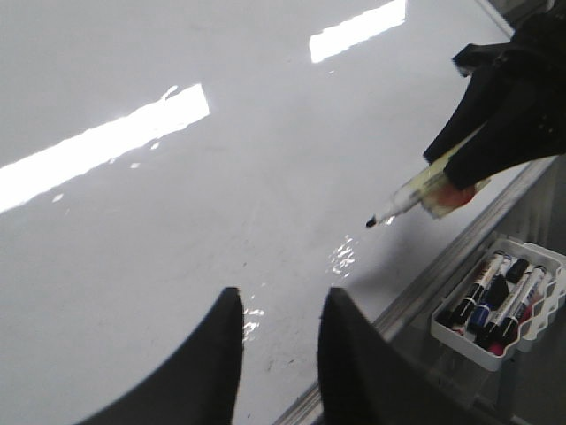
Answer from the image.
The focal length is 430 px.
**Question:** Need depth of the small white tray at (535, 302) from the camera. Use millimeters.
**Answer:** ~530 mm

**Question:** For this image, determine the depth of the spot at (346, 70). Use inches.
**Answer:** ~17.0 in

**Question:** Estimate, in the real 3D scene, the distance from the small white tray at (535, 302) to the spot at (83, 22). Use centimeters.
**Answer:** ~56.0 cm

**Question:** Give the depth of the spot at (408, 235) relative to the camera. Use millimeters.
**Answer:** ~384 mm

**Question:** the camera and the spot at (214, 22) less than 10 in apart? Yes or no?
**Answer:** no

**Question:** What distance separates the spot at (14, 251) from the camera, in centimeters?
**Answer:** ~26.0 cm

